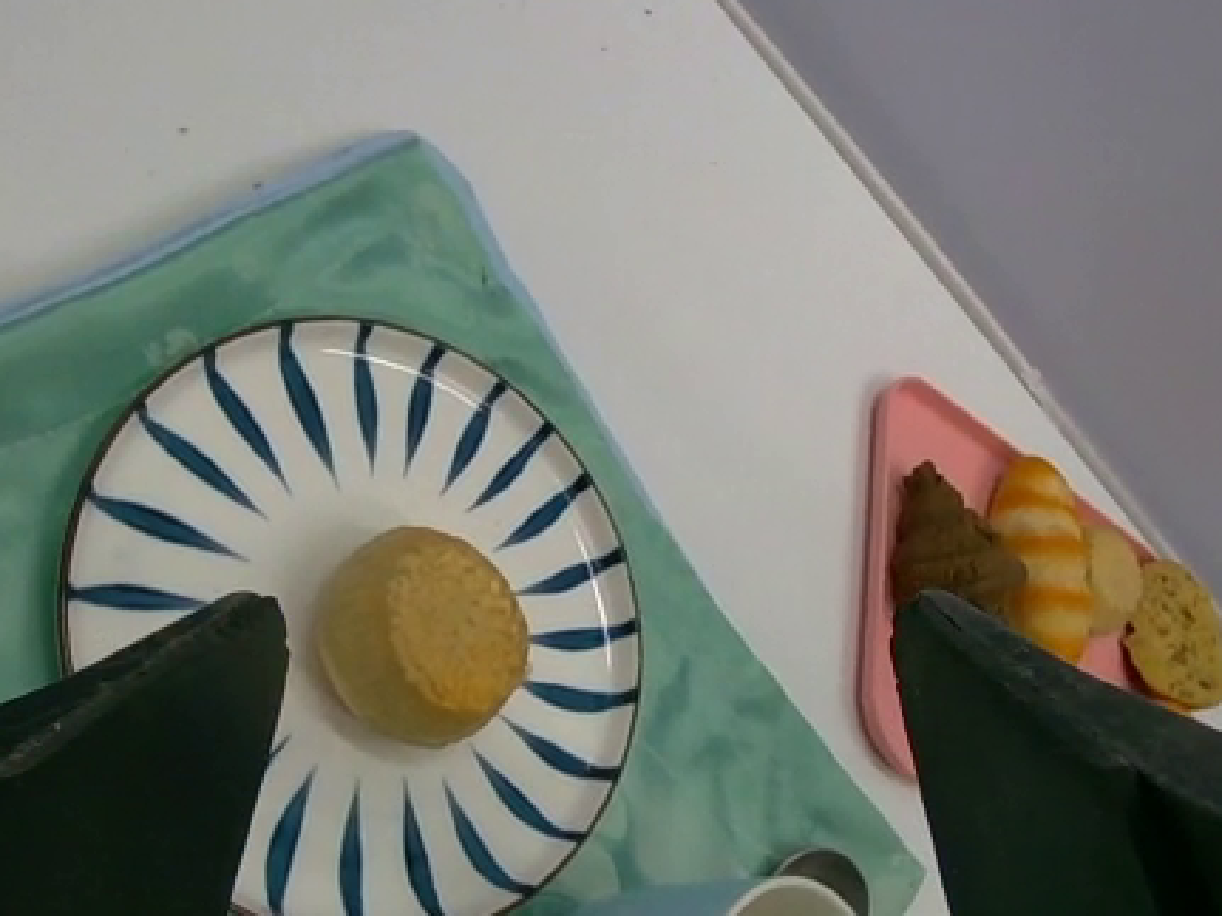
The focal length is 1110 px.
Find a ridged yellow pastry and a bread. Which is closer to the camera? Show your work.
Ridged yellow pastry: at (418, 628), depth: about 32.2 cm
Bread: at (1175, 642), depth: about 68.9 cm
Depths: 32.2 < 68.9
Closer to the camera: ridged yellow pastry
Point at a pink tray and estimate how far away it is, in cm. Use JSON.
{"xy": [917, 423], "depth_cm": 60.9}
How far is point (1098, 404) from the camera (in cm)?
75.0
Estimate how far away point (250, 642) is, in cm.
13.7
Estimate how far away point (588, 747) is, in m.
0.39
